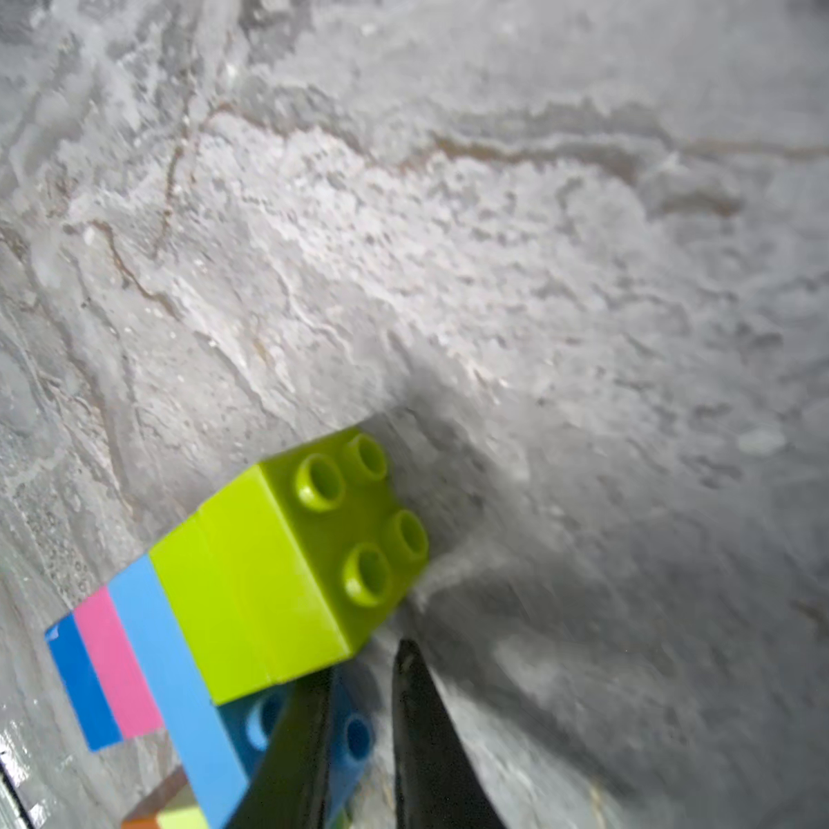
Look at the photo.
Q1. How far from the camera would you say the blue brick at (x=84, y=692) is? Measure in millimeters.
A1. around 118 millimeters

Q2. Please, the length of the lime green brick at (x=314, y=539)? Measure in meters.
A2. around 0.048 meters

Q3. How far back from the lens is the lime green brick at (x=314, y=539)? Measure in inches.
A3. around 2.8 inches

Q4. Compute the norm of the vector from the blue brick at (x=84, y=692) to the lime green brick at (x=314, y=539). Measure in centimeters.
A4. around 9.3 centimeters

